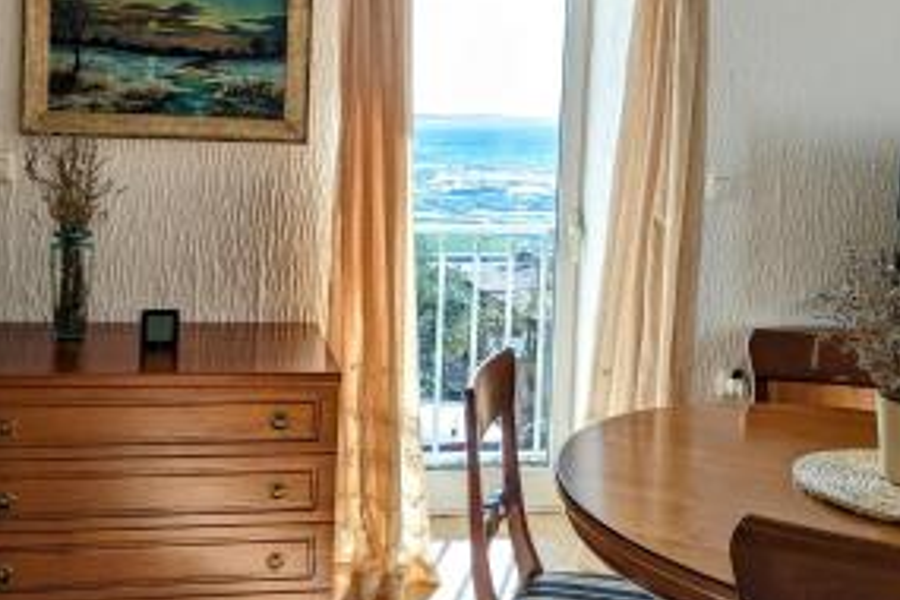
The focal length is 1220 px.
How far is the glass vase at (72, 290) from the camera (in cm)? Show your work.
Edge pixels: (72, 225), (71, 341)
Real size: about 29.9 cm
Size in pixels = sqrt((72 - 71)^2 + (341 - 225)^2) = 116 px
Depth = focal length * real size / size in pixels = 1220 * 29.9 / 116 = 314.5 cm
